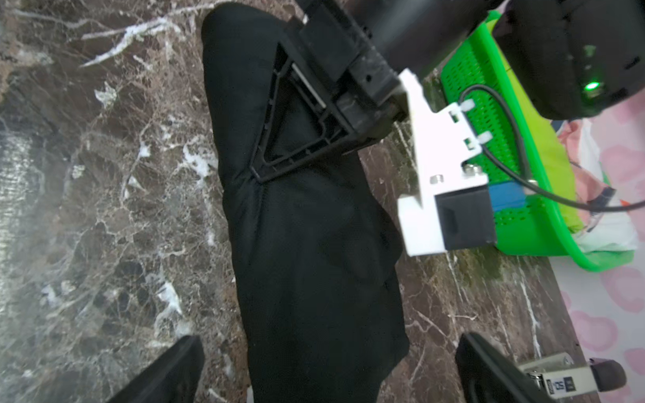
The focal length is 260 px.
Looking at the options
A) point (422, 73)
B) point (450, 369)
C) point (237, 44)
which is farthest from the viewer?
point (450, 369)

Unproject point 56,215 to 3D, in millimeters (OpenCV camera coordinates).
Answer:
(-155, 7, 156)

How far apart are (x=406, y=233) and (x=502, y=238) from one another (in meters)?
0.284

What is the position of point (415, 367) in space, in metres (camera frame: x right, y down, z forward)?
(0.088, 0.144, 0.247)

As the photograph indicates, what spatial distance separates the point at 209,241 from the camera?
0.629 feet

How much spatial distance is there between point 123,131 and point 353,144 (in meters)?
0.162

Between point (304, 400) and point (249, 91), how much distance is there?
18.5 cm

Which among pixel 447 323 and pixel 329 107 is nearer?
pixel 329 107

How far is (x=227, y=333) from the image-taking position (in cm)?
18.0

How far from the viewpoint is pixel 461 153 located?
0.144 meters

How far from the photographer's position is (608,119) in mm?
434

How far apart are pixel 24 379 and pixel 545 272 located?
60.3 cm

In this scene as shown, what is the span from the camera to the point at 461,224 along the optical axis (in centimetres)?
14.4

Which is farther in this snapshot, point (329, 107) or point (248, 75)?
point (248, 75)

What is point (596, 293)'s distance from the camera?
436 mm

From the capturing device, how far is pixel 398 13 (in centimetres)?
12.6

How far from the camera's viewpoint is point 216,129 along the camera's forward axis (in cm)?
19.2

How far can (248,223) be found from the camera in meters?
0.173

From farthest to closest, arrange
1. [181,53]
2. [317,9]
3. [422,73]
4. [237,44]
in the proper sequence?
[181,53]
[237,44]
[422,73]
[317,9]

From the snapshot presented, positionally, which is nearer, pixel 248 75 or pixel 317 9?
pixel 317 9

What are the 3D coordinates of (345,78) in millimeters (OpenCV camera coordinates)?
(12, -58, 132)

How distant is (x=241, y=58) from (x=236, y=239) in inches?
4.62

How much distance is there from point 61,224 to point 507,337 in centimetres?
44.8
